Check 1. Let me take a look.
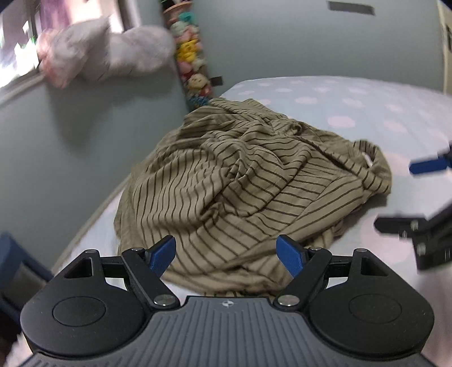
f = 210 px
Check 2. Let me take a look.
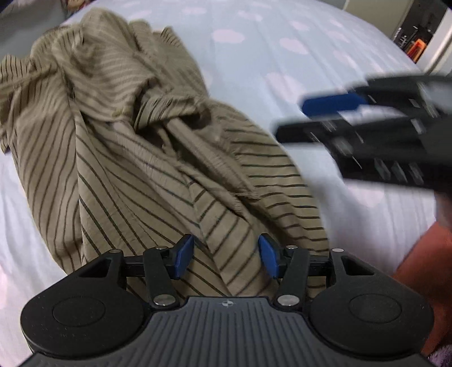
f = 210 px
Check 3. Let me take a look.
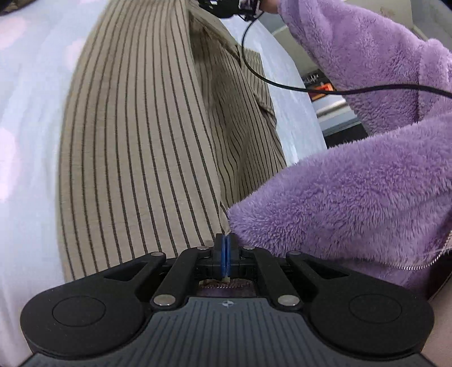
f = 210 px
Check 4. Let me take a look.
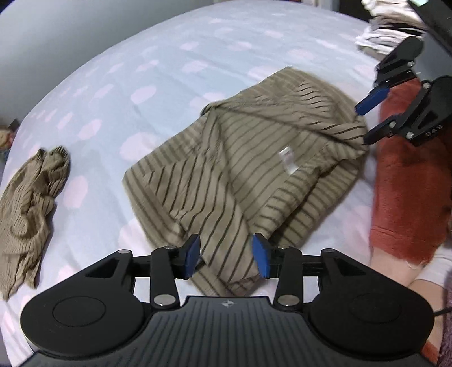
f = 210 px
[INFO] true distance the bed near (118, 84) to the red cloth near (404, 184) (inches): 25.5
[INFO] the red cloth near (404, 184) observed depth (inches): 6.6
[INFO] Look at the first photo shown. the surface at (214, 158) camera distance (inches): 10.0
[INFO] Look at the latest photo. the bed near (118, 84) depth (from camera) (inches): 18.8
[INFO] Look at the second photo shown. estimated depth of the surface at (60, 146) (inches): 5.7
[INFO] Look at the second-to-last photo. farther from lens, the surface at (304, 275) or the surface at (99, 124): surface at (99, 124)
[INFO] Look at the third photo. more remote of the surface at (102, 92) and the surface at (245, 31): surface at (245, 31)
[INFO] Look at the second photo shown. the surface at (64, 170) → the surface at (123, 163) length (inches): 2.3
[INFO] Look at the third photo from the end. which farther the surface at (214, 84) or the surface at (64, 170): surface at (214, 84)
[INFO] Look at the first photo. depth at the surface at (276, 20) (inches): 47.8
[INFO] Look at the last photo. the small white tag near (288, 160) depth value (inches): 9.5
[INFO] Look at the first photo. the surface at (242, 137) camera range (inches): 10.5
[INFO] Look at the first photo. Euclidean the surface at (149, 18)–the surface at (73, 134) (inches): 44.2
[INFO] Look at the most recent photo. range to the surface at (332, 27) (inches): 19.4
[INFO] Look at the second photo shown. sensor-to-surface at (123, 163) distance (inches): 6.6
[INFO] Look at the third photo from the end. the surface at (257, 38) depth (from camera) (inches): 13.4
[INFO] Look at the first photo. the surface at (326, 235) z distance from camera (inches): 7.2
